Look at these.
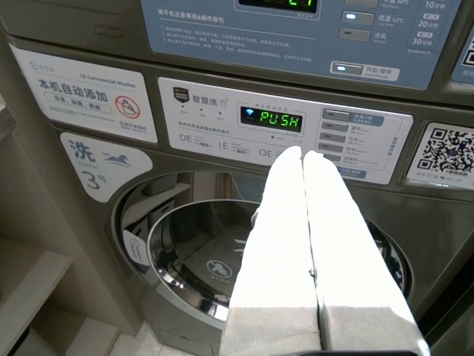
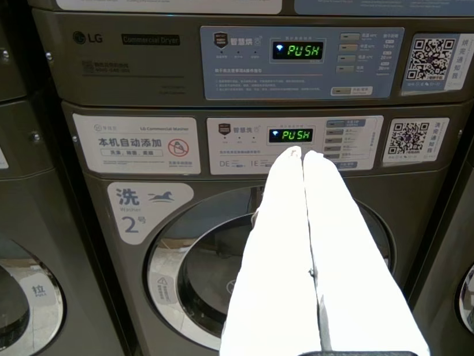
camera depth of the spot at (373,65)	539 mm
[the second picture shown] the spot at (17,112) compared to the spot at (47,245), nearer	The spot at (17,112)
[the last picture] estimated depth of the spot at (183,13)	501 mm
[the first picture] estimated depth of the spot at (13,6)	422 mm
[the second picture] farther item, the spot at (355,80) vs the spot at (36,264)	The spot at (36,264)
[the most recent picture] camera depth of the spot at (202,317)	888 mm
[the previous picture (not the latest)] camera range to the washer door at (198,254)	730 mm
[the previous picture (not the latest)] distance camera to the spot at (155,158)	526 mm
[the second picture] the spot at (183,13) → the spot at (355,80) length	256 mm
